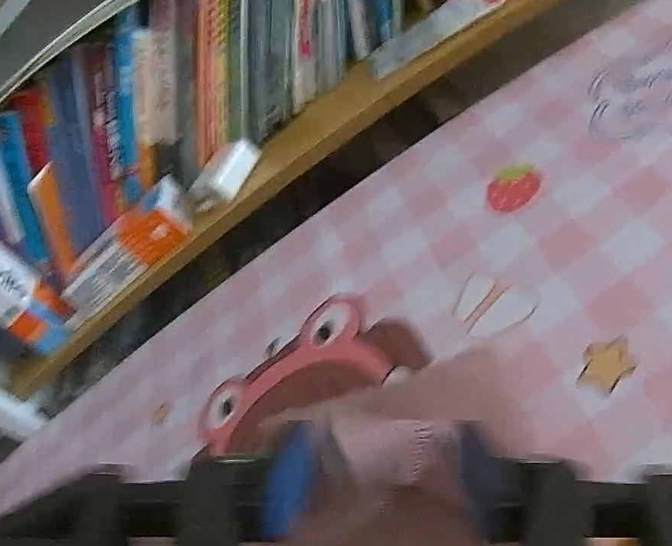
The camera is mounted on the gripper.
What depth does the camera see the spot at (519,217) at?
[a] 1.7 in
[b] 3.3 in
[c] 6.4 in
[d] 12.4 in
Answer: d
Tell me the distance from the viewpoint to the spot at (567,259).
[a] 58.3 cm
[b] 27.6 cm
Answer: b
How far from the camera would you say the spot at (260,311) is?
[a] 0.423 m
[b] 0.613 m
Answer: a
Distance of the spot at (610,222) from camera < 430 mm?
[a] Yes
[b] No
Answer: a
